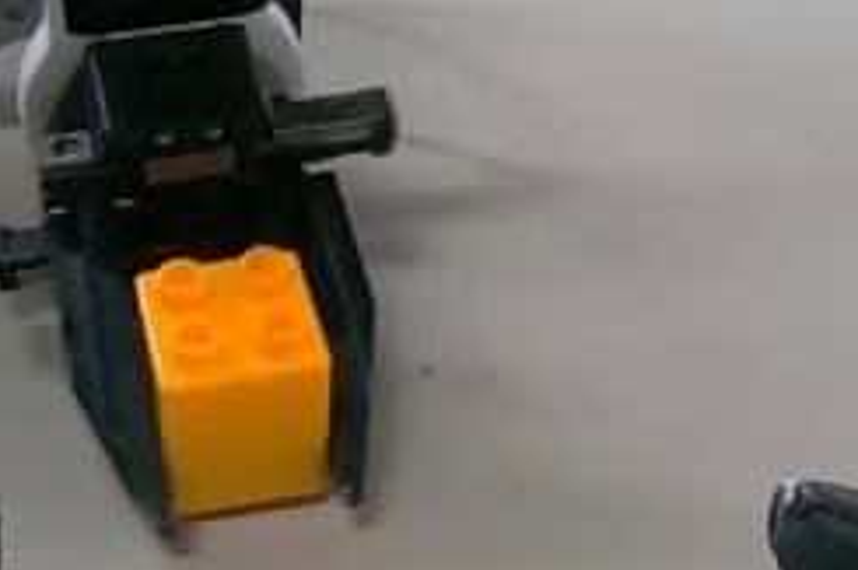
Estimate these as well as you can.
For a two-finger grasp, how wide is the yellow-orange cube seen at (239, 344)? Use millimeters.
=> Probably around 32 millimeters.
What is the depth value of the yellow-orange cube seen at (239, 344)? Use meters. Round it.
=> Approximately 0.25 meters.
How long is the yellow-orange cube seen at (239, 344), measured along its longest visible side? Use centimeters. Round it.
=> Roughly 5 centimeters.
